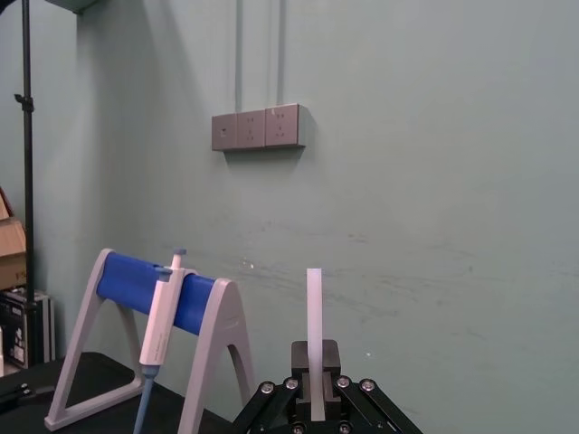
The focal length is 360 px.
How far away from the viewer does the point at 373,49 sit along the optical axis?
0.690 meters

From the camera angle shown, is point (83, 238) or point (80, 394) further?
point (83, 238)

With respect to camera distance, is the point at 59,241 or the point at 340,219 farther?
the point at 59,241

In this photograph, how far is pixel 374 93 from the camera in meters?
0.693

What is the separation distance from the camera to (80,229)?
1.362 meters

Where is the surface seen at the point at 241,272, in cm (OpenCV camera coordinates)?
(-13.2, 12.7, 90.8)

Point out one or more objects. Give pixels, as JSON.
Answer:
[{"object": "rod", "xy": [314, 334]}]

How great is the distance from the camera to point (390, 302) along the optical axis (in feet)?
2.279

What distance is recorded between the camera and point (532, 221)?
561mm

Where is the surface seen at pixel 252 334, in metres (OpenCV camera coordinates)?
(-0.101, 0.281, 0.896)

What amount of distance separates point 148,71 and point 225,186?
1.577 feet

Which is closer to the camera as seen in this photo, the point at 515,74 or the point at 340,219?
the point at 515,74

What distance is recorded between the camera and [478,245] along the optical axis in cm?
60.5

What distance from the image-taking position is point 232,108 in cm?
89.5

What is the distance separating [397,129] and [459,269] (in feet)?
0.918

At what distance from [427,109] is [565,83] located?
0.656 feet

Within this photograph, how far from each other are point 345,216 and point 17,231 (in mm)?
1495

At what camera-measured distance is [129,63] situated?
1136mm
